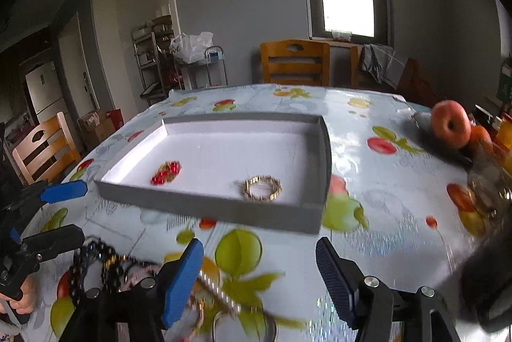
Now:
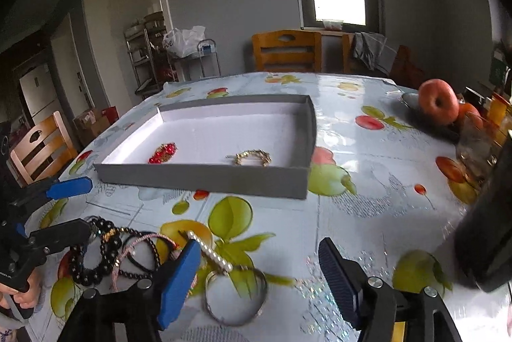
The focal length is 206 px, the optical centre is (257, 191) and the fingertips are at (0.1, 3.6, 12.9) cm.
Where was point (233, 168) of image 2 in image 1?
[242, 201]
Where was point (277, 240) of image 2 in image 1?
[288, 280]
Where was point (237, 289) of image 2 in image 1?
[246, 331]
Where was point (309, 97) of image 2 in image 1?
[321, 118]
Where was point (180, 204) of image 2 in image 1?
[185, 233]
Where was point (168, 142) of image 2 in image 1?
[173, 159]
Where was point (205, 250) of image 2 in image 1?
[212, 288]
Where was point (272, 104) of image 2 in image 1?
[282, 123]
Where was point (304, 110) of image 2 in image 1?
[315, 131]
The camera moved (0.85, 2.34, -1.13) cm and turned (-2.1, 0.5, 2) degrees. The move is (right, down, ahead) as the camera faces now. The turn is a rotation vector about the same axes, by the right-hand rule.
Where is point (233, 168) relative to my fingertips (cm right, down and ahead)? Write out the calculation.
Match in image 1: (242, 201)
Lens distortion: small
With the camera's turn undone = (242, 201) rotated by (2.1, -0.5, -2) degrees = (240, 194)
Parallax in y = 194 - 168 = 26 px
Pixels from centre = 194 - 191 = 3 px
Depth = (focal length * move down - pixels from centre * move ahead) / parallax = (206 * 2.34 - 3 * (-1.13)) / 26 = (482.04 - (-3.39)) / 26 = 485.43 / 26 = 18.7 cm
Right of the camera = (x - centre x) * depth / focal length = (233 - 257) * 18.7 / 206 = -2.2 cm
Down from the camera = (y - centre y) * depth / focal length = (168 - 191) * 18.7 / 206 = -2.1 cm
Offset = (right, down, depth) - fingertips = (-2.2, -2.1, 18.7) - (0.1, 3.6, 12.9) = (-2.3, -5.7, 5.8) cm
Between the fingers? no
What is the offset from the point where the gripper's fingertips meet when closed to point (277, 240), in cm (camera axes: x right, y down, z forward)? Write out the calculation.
Match in image 1: (288, 280)
Lens distortion: too large to triangulate
Depth by eye ≈ 16.2 cm
Right of the camera = (x - centre x) * depth / focal length = (277 - 257) * 16.2 / 206 = 1.6 cm
Down from the camera = (y - centre y) * depth / focal length = (240 - 191) * 16.2 / 206 = 3.9 cm
Offset = (right, down, depth) - fingertips = (1.6, 3.9, 16.2) - (0.1, 3.6, 12.9) = (1.5, 0.3, 3.3) cm
Between the fingers? no
